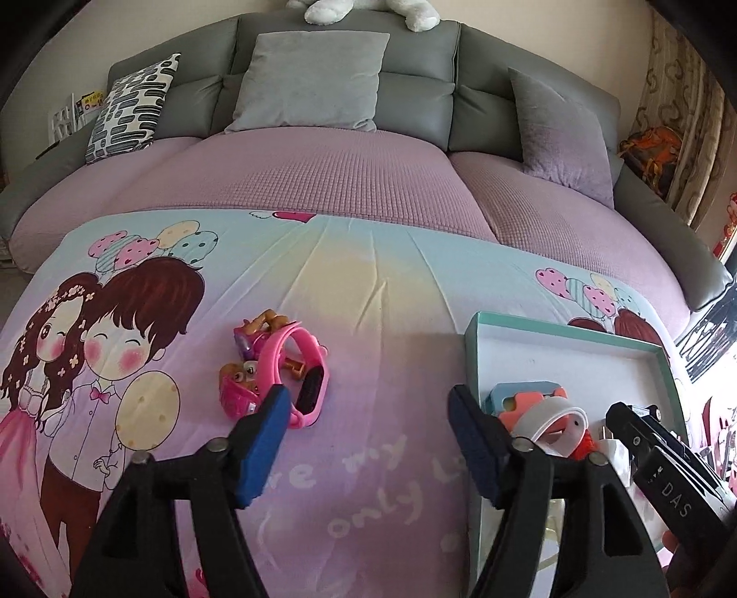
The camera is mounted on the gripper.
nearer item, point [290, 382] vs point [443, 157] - point [290, 382]
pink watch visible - yes
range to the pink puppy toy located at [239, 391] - 0.143 m
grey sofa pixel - [415, 88]
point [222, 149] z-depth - 0.480 m
